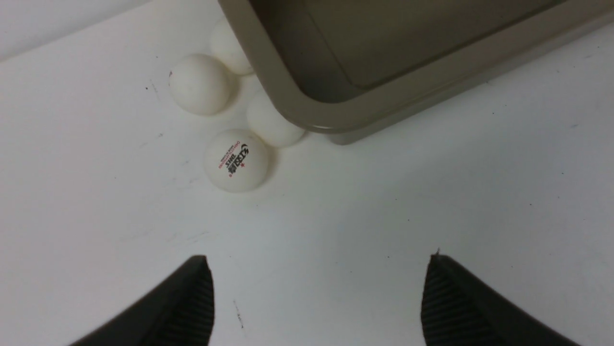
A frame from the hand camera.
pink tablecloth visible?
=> nope
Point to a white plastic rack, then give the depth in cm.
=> I don't see a white plastic rack.
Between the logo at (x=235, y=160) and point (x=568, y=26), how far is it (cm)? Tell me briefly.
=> About 18.7 cm.
